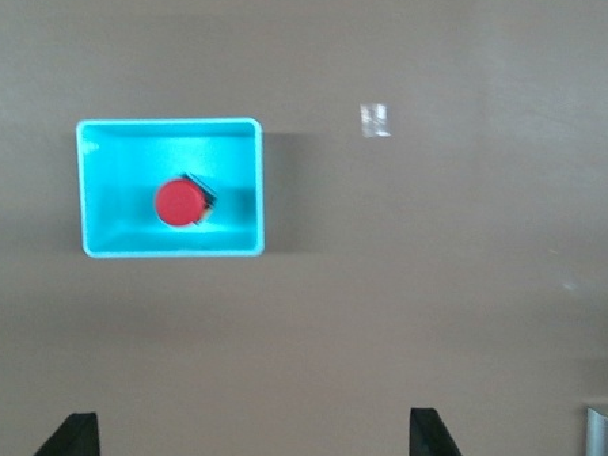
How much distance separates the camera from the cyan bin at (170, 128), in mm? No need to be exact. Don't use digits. Four hundred thirty-seven millimetres.
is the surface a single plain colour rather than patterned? yes, it's a plain greyish-brown.
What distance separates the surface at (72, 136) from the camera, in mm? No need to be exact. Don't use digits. Four hundred seventy-one millimetres.
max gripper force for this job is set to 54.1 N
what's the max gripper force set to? 54.1 N
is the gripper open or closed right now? it's open, with its two fingers spread well apart.
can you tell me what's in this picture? it's a view looking down at a plain greyish-brown surface with a bright blue bin holding an object with a round red top, a small shiny clear or silvery patch nearby, and two dark gripper tips at the bottom edge.
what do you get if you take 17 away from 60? you get 43.
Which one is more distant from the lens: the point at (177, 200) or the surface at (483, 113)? The surface at (483, 113).
